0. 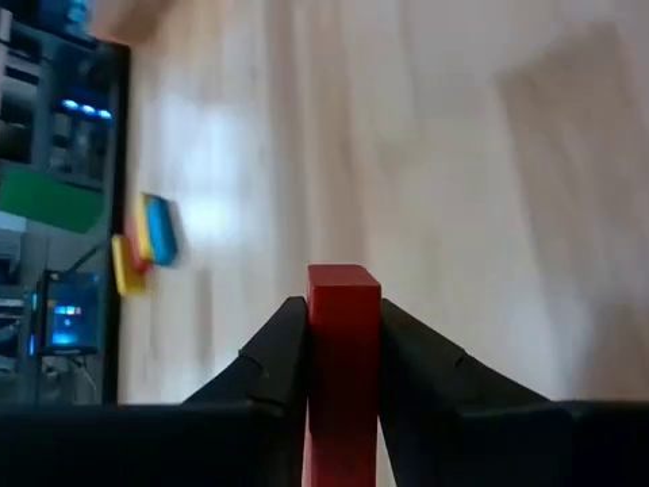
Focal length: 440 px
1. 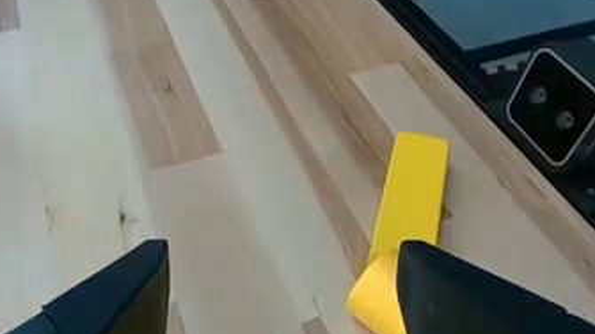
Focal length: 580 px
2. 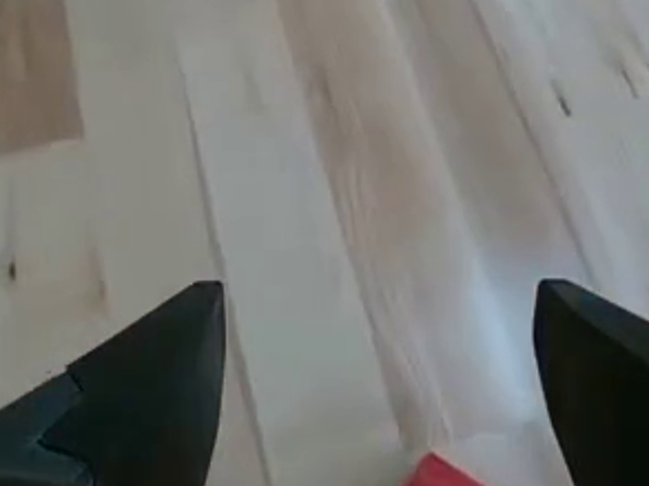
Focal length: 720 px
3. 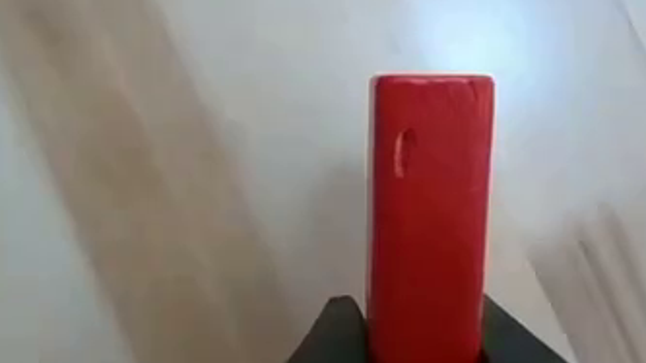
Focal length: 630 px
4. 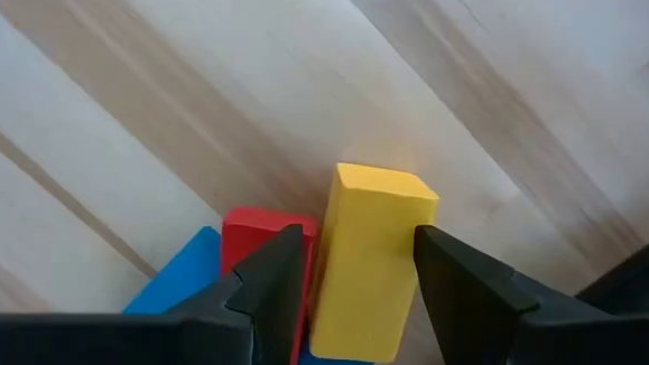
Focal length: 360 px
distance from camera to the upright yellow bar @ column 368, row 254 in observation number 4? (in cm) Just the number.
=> 10.7
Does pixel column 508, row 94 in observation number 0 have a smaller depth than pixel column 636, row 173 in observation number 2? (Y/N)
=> Y
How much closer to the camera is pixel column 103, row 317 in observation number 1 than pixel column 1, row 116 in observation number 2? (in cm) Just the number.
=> 21.3
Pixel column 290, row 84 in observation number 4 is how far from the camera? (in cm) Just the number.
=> 12.1
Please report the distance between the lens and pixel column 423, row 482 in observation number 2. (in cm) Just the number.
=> 21.5
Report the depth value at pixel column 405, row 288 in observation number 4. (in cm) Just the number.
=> 11.0
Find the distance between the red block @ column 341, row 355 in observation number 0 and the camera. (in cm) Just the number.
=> 8.8
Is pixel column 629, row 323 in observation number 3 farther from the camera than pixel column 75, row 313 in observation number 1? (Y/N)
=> Y
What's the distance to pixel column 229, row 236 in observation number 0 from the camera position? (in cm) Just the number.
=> 34.4
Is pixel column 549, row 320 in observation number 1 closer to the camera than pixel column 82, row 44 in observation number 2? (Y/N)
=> Y
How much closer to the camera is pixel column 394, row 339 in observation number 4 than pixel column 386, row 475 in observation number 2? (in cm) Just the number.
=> 11.7
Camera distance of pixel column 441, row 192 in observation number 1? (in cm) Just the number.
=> 25.9
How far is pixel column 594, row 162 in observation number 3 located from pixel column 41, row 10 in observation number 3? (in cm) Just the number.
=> 12.7
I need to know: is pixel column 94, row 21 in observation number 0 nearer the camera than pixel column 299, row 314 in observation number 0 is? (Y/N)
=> N
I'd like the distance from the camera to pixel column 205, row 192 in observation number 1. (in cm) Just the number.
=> 26.9
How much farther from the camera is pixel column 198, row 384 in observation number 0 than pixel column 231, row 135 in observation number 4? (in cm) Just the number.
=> 22.5
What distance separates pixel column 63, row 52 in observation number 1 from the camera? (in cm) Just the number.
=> 33.7
